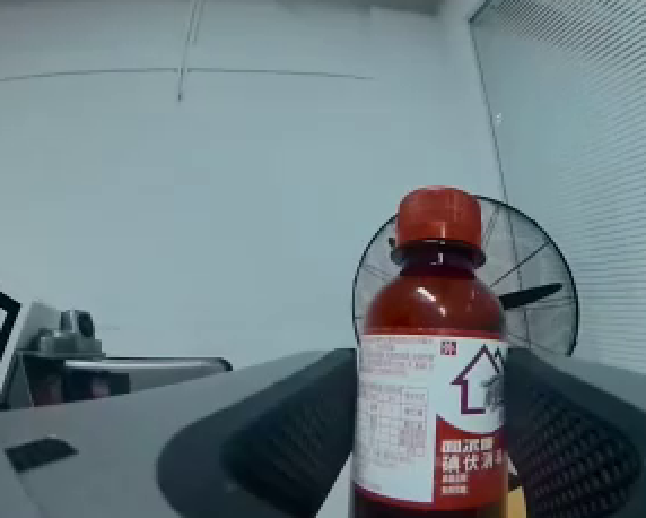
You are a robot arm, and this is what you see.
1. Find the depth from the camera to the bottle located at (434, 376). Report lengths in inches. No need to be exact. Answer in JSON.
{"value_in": 4}
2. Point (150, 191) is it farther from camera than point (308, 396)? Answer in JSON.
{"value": true}
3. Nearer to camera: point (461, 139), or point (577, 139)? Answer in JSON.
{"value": "point (577, 139)"}
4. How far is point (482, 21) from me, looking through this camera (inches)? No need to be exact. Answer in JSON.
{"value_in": 48}
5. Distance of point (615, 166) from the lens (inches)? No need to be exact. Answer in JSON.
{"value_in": 28}
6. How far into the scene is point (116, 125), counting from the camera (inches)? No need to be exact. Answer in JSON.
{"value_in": 54}
